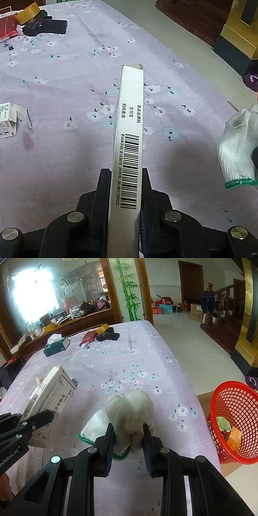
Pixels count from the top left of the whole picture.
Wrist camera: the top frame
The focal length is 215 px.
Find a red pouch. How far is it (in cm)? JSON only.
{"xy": [2, 31], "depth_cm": 44.9}
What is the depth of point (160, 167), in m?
0.258
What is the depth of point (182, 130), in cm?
30.0
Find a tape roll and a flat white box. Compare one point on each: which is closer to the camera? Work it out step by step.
Tape roll: at (28, 12), depth ≈ 49.2 cm
Flat white box: at (130, 139), depth ≈ 10.1 cm
Compare the depths: 10.1 < 49.2
Answer: flat white box
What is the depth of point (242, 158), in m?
0.138
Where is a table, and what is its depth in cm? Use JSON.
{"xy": [63, 62], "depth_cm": 39.3}
